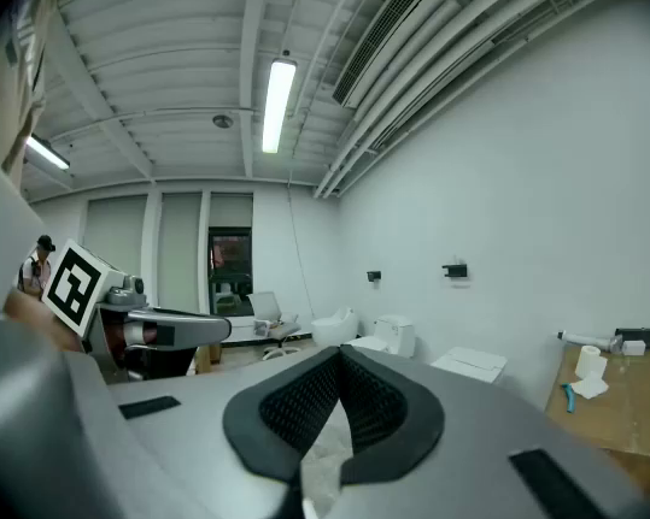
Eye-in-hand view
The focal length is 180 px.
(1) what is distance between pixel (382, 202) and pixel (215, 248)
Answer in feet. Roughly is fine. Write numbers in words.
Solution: Nine feet.
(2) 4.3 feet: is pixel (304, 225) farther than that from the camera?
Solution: Yes.
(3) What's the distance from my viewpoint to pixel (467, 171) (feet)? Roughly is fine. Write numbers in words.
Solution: Four feet.
